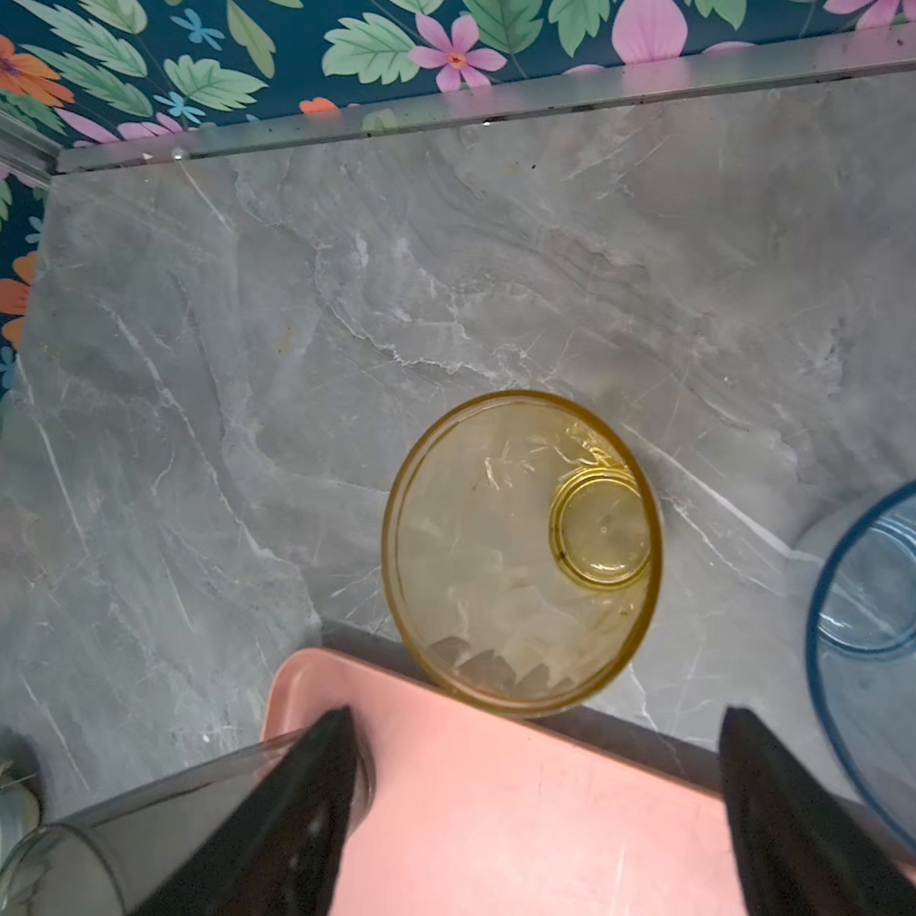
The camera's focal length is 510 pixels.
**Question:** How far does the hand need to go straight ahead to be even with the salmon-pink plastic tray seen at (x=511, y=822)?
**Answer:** approx. 9.7 cm

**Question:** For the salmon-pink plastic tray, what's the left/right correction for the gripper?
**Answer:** 0.7 cm to the left

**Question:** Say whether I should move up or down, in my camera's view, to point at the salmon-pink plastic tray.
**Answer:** down

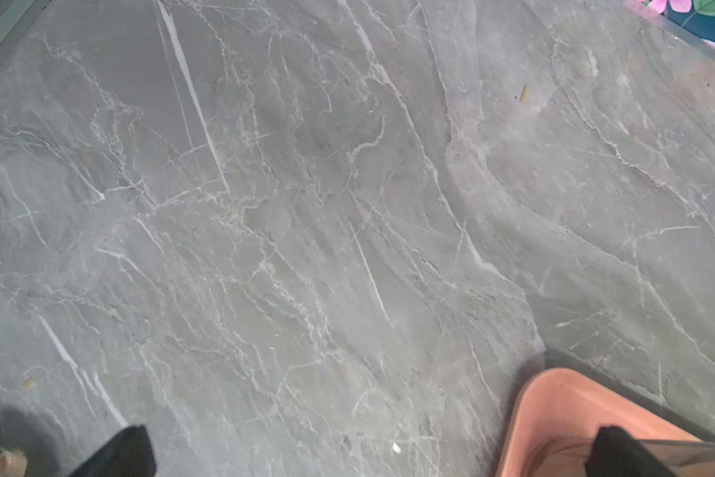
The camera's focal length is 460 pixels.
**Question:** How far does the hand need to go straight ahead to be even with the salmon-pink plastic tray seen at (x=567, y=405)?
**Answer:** approx. 14.6 cm

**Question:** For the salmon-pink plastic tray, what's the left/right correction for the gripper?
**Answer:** 12.2 cm to the right

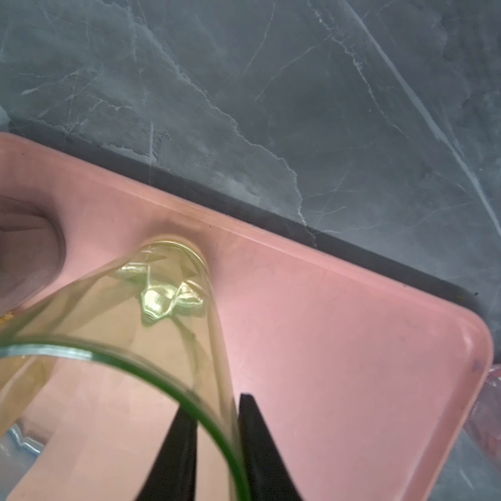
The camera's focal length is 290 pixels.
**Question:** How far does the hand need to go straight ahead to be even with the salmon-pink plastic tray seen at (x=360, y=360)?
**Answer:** approx. 9.2 cm

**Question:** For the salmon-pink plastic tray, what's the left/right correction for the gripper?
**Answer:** 10.9 cm to the right

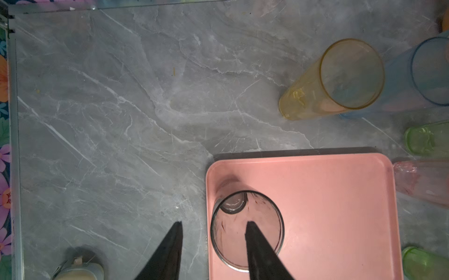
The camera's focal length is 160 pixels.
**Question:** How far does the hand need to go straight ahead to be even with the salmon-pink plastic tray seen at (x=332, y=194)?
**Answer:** approx. 17.7 cm

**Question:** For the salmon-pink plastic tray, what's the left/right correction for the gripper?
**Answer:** 23.5 cm to the right

